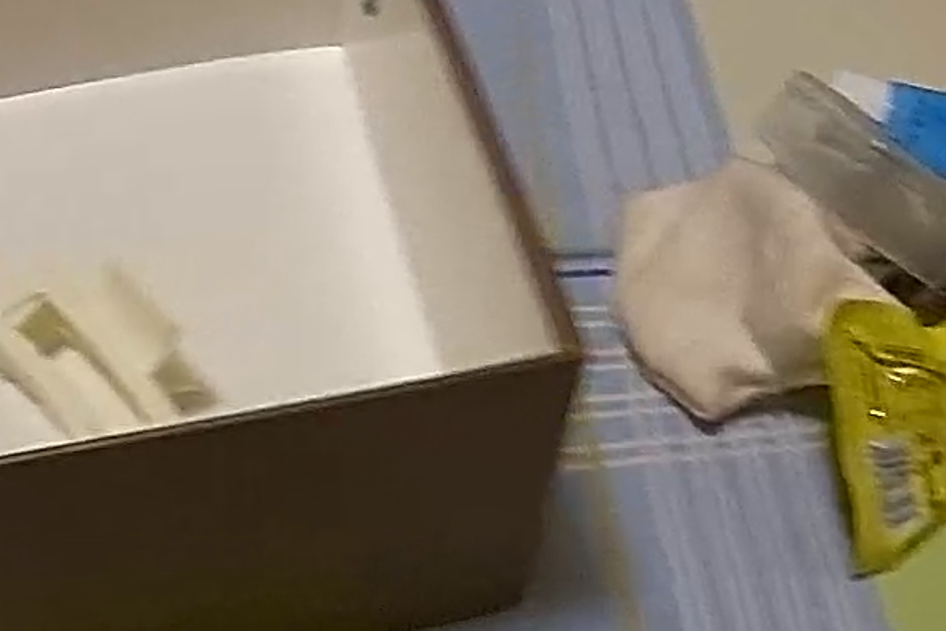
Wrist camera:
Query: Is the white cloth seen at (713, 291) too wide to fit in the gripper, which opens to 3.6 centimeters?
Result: Yes
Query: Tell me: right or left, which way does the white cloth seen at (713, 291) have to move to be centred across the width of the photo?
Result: left
